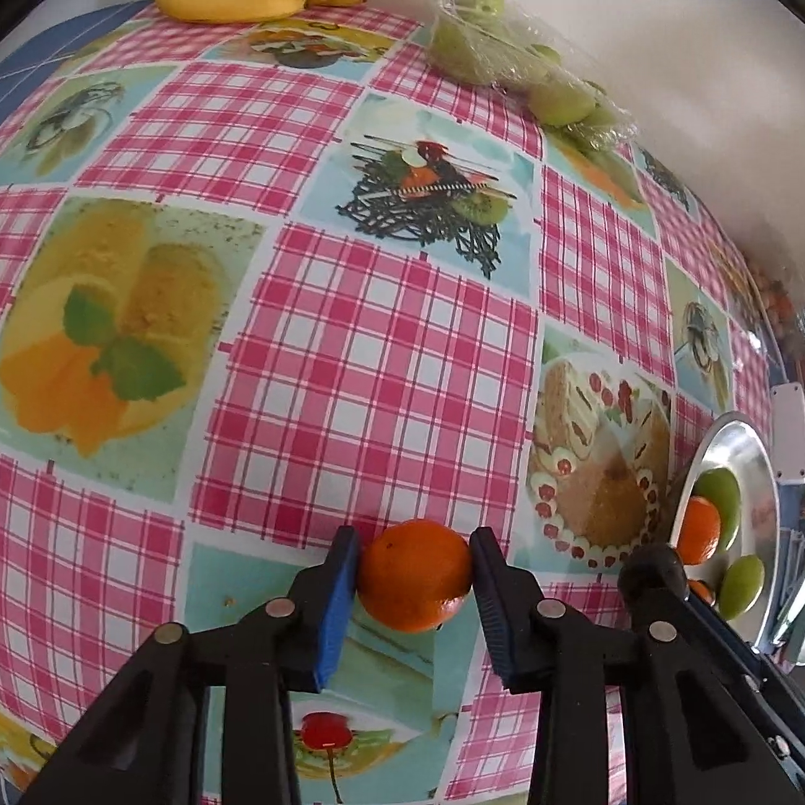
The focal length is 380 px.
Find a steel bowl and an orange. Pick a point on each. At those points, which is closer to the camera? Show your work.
Steel bowl: pixel (732, 445), depth ≈ 21.1 cm
Orange: pixel (415, 571), depth ≈ 10.2 cm
Compare the depths: 10.2 < 21.1
Closer to the camera: orange
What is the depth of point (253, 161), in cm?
13.3
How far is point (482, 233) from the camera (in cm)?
17.0
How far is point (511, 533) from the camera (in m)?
0.153
